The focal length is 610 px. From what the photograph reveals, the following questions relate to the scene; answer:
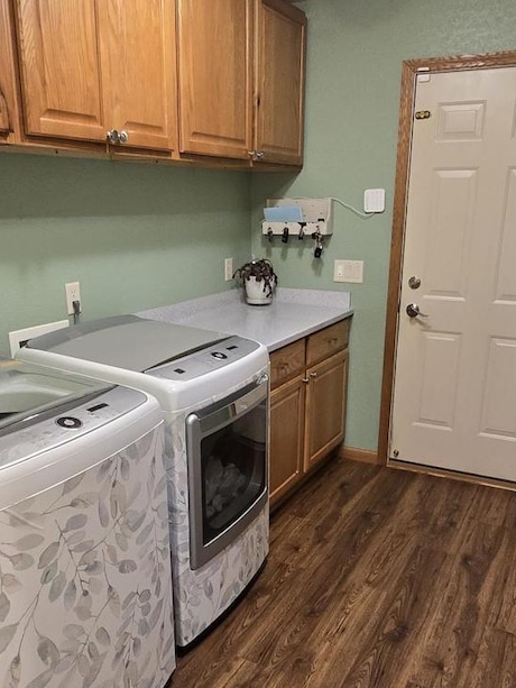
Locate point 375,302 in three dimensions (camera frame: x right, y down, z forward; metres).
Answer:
(0.63, -0.22, 3.31)

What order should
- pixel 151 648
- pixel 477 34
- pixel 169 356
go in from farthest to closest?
pixel 477 34 > pixel 169 356 > pixel 151 648

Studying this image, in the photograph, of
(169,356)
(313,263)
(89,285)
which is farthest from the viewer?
(313,263)

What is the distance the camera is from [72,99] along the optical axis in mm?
1849

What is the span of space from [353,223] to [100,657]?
2.49 metres

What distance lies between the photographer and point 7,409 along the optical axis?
1.68m

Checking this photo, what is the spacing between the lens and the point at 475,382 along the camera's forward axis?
3.15 metres

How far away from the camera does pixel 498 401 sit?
3117 millimetres

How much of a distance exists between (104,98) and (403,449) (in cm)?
235

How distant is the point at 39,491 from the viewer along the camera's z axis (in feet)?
4.06

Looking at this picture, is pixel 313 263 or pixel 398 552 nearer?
pixel 398 552

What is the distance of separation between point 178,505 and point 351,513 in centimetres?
135

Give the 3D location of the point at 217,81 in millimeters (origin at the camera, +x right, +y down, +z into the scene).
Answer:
(-162, -1032, 2521)

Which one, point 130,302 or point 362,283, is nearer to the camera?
point 130,302

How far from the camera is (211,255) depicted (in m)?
3.19

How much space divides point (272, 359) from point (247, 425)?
462 mm

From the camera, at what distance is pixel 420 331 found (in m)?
3.24

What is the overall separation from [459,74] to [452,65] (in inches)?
2.0

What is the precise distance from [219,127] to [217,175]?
622 millimetres

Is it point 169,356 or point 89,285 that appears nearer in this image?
point 169,356

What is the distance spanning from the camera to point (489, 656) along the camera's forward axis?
198cm

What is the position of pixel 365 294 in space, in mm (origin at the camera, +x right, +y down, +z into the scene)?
(578, -261, 3328)

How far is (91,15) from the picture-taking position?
6.22 feet
